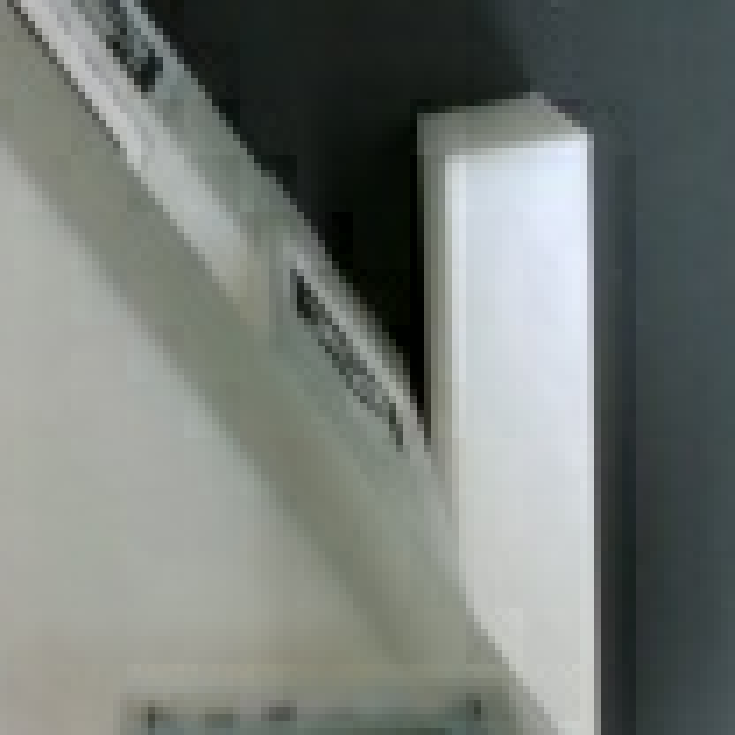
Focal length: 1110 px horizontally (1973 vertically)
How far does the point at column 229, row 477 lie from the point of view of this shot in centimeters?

about 9.0 cm

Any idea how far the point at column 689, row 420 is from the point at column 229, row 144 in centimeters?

about 8.5 cm

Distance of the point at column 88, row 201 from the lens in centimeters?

about 9.4 cm

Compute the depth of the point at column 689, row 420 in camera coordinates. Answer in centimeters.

about 20.0 cm

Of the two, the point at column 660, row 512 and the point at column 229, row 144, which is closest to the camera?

the point at column 229, row 144

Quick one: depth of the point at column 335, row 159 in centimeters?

about 18.8 cm

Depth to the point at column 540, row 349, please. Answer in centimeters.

about 16.5 cm

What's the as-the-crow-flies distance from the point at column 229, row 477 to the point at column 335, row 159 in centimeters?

about 10.1 cm

